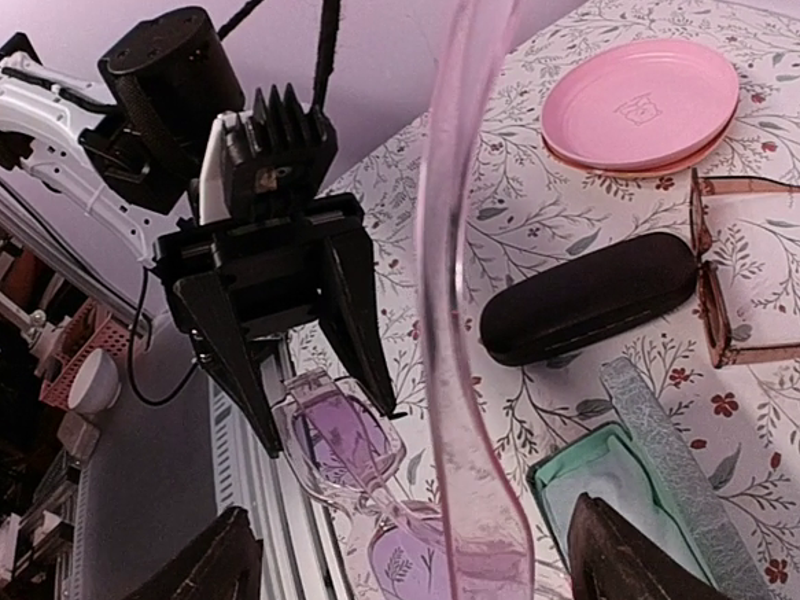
Going 380 millimetres along the direction the fingers point: short of the black case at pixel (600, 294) still? Yes or no? no
From the wrist camera, does the black case show up left or right of the gripper? right
